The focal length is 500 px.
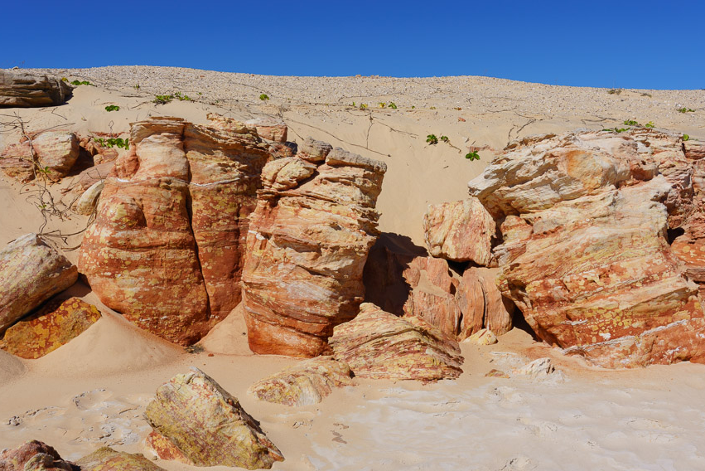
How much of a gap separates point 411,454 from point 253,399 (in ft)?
6.13

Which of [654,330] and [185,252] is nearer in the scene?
[654,330]

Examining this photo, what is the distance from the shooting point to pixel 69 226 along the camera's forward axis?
7525mm

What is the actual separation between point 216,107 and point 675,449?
45.6 feet

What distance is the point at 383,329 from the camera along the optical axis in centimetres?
601

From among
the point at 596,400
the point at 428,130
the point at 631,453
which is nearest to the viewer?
the point at 631,453

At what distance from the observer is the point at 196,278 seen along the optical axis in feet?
22.6

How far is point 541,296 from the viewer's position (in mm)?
6239

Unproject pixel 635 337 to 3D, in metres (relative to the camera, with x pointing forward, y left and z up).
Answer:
(5.64, -3.33, -1.20)

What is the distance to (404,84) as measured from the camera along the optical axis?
93.0 feet

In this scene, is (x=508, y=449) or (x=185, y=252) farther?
(x=185, y=252)

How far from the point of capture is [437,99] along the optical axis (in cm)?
2137

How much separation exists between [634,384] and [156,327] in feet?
18.8

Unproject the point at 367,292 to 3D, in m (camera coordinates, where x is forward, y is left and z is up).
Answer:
(7.37, -0.23, -0.85)

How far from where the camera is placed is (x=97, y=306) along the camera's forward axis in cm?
640

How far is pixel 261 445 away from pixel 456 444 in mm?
1630

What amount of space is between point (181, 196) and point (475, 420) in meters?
4.67

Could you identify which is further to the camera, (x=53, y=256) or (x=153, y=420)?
(x=53, y=256)

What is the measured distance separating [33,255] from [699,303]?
7.95 m

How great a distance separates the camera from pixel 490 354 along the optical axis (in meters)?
6.43

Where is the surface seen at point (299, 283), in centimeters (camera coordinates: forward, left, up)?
(629, 66, -60)

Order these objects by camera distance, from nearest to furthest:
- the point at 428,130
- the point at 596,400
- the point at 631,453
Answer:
the point at 631,453
the point at 596,400
the point at 428,130

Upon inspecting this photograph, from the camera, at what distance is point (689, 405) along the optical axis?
4541mm
